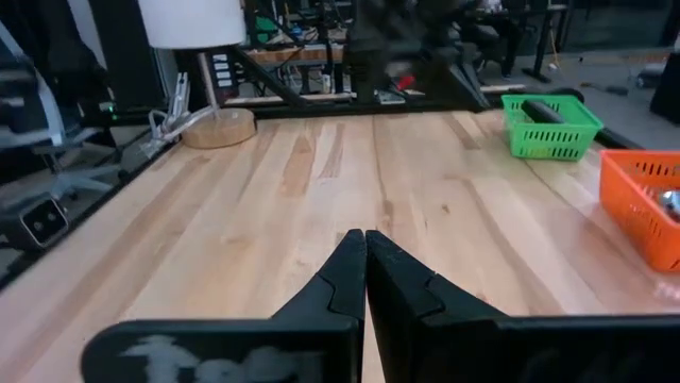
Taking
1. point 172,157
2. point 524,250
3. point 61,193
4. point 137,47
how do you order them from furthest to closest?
point 137,47
point 61,193
point 172,157
point 524,250

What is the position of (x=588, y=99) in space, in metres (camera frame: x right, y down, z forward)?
(2.318, -0.838, 3.180)

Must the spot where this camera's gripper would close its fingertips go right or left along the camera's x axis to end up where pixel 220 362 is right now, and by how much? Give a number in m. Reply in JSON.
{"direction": "left", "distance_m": 0.022}

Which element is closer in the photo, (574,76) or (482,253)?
(482,253)

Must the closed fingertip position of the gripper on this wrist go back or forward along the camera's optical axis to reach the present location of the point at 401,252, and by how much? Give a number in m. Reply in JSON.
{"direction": "back", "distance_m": 0.020}

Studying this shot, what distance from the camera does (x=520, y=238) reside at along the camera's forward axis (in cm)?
35.3

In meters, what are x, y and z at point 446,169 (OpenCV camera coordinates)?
(0.156, -0.029, 0.497)

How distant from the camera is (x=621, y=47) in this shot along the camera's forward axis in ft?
13.278

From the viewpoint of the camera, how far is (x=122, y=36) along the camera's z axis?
3.355 metres

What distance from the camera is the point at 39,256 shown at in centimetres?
37.1

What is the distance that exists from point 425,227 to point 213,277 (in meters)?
0.226

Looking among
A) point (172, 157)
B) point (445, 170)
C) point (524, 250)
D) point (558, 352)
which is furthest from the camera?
point (172, 157)

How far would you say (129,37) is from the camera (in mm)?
3369

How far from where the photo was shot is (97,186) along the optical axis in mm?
2353

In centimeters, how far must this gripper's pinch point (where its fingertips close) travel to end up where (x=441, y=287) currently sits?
4.1

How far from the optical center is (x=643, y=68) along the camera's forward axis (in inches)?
132.91

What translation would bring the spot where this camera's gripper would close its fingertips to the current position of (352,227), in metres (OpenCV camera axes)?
(0.005, 0.023, 0.280)

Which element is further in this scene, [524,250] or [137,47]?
[137,47]

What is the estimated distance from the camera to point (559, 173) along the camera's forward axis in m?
0.466

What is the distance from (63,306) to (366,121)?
559 mm

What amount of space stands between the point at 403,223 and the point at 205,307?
0.217 metres

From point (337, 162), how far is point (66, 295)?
0.364 m

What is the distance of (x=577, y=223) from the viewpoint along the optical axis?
0.368 m

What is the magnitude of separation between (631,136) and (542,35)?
200.1cm

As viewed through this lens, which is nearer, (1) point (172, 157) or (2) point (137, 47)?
(1) point (172, 157)

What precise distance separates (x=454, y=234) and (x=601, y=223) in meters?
0.159

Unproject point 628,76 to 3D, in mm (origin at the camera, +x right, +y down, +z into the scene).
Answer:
(3029, -1187, 3576)
